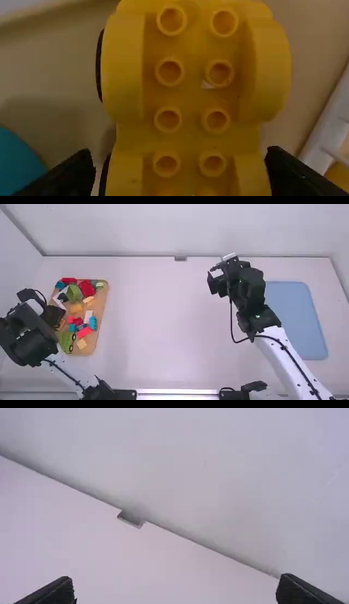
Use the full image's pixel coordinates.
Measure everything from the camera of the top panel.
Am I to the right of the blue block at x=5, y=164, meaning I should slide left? yes
